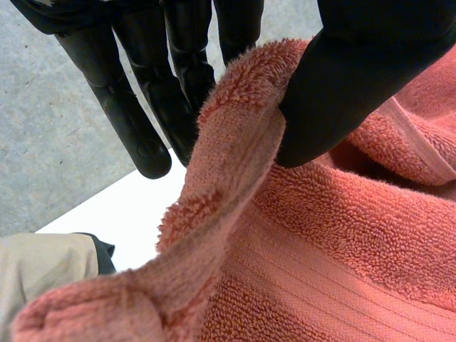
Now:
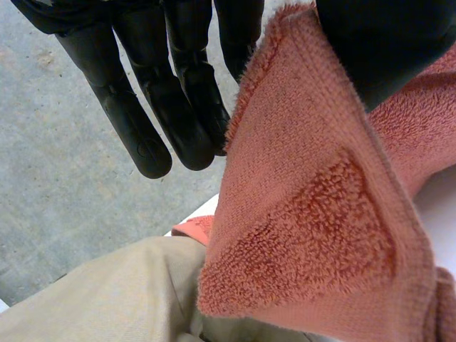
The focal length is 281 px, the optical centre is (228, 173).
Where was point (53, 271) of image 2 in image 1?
out of view
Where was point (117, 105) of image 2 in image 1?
on the gripper
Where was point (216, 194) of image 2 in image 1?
[119, 180]
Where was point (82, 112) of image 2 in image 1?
out of view
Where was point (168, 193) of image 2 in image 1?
[67, 176]
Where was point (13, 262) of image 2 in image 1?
out of view
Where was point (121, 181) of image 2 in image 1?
[12, 160]
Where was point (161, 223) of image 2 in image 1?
[57, 204]
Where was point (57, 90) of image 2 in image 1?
out of view
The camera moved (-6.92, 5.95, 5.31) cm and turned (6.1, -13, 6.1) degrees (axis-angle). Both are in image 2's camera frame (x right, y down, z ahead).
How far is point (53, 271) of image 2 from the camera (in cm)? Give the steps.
Match in image 1: out of view, so can't triangulate
Depth by eye ≈ 53.5 cm
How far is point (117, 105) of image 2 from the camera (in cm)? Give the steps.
Match in image 1: it moves with the camera, so can't triangulate
Depth by eye ≈ 12.0 cm
